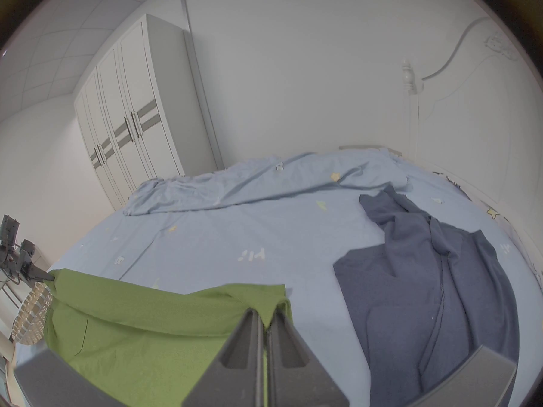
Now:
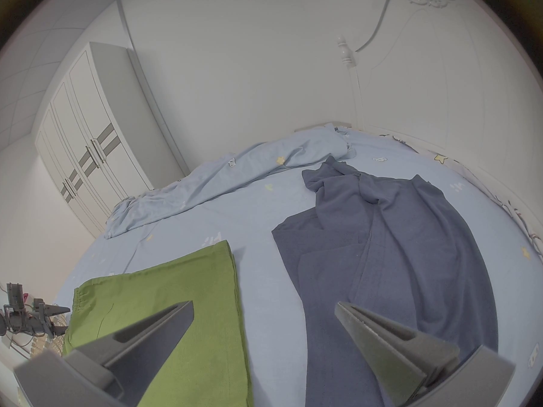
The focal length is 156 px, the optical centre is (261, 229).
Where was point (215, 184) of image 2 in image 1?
[258, 187]
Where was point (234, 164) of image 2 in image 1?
[282, 170]
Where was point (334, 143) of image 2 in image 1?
[393, 171]
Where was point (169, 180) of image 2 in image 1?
[201, 170]
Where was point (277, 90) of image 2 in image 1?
[329, 102]
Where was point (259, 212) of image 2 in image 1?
[313, 234]
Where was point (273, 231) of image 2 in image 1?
[334, 266]
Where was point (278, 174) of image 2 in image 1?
[330, 191]
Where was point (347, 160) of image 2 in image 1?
[406, 194]
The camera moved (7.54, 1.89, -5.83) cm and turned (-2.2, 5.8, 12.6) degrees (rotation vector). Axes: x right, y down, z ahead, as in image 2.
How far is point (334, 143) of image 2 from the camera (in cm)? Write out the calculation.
In image 1: (393, 171)
Lens distortion: too large to triangulate
Estimated depth ~ 47.8 cm
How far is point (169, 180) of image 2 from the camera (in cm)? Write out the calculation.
In image 1: (201, 170)
Lens distortion: too large to triangulate
Estimated depth ~ 127.0 cm
